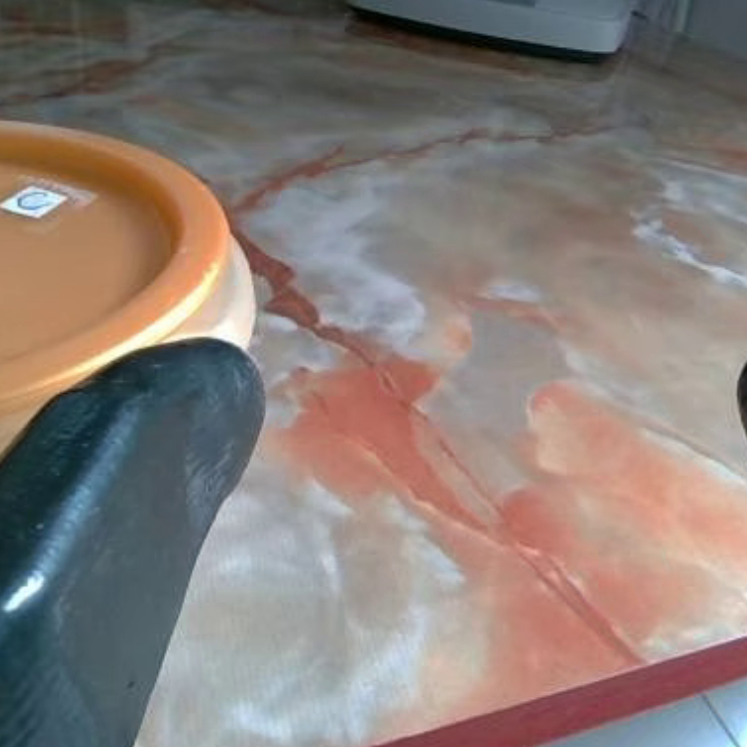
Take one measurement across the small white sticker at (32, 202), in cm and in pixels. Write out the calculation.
True size ≈ 1.4 cm
Endpoints: (0, 202), (62, 202)
Size in the image = 62 - 0 = 62 px
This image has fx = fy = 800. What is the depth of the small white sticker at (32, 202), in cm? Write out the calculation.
Distance = focal length × true size / size in the image = 800 × 1.4 / 62 = 18.1 cm
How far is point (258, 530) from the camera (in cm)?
18.3
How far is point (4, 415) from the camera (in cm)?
12.2
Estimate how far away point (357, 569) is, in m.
0.177
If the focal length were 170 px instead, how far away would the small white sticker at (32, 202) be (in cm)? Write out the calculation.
Distance = focal length × true size / size in the image = 170 × 1.4 / 62 = 3.8 cm
